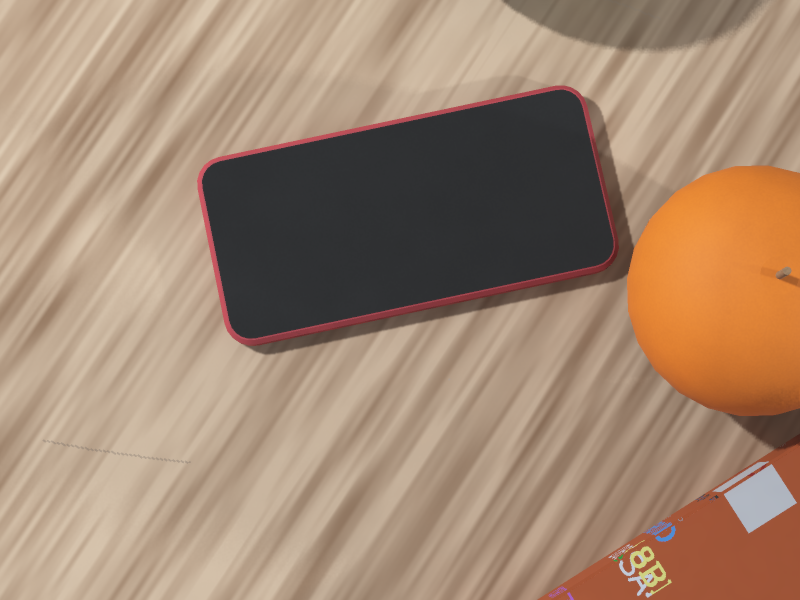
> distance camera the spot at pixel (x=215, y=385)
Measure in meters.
0.557 m
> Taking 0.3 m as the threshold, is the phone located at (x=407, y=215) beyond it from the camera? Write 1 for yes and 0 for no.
1
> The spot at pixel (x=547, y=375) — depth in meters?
0.556 m
